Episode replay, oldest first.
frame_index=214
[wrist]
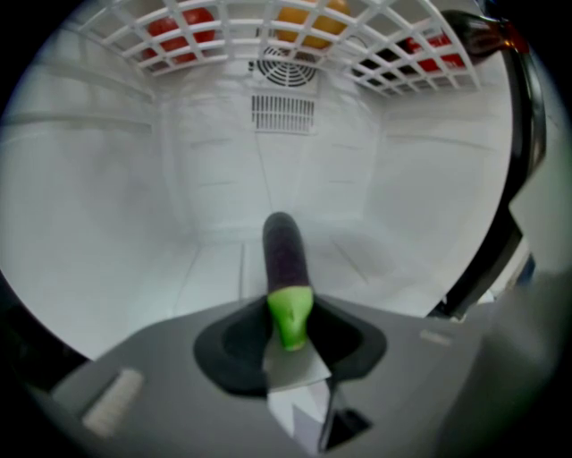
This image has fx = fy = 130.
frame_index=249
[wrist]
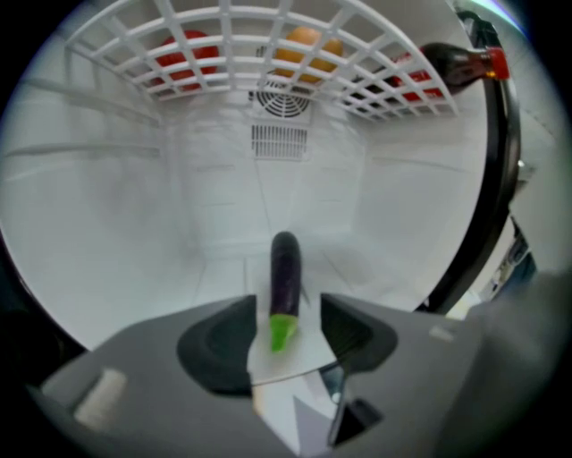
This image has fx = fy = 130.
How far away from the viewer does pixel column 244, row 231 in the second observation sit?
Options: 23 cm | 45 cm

23 cm

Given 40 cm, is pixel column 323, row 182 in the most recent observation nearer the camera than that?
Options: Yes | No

Yes

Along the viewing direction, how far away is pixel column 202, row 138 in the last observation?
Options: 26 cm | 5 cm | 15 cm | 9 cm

15 cm

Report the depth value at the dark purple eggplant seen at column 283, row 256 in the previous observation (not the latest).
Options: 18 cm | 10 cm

10 cm

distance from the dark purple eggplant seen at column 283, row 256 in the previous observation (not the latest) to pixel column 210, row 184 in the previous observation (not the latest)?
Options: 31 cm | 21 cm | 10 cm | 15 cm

15 cm

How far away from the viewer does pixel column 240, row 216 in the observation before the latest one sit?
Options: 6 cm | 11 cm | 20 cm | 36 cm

20 cm

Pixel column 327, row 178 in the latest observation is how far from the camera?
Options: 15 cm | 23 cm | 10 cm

23 cm

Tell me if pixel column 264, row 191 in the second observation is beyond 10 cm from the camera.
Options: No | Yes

Yes

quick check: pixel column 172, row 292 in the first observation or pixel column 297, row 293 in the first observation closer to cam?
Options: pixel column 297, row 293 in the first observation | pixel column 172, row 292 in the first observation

pixel column 297, row 293 in the first observation

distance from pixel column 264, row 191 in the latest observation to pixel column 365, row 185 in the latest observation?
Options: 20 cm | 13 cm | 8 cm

20 cm

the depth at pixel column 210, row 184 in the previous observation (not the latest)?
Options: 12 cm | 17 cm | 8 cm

17 cm

